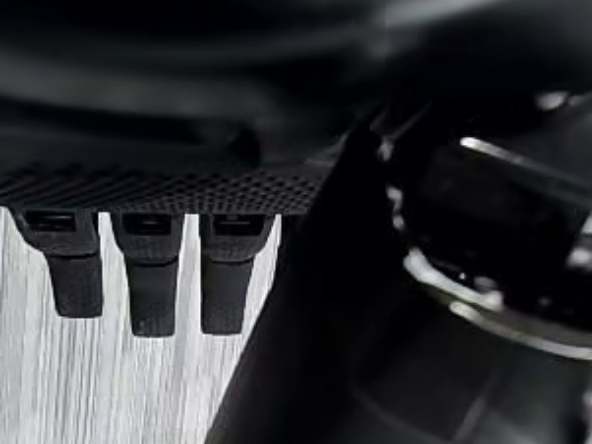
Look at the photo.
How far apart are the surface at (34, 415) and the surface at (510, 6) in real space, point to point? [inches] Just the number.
36.2

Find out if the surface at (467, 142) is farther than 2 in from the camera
Yep.

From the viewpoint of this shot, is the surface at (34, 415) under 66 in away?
Yep.

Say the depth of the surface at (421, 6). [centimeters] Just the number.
6.1

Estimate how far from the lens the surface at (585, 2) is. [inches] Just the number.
2.4

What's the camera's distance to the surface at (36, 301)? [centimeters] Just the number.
81.4

